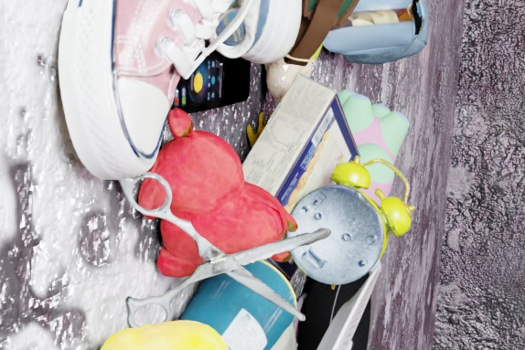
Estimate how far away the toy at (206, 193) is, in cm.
55.8
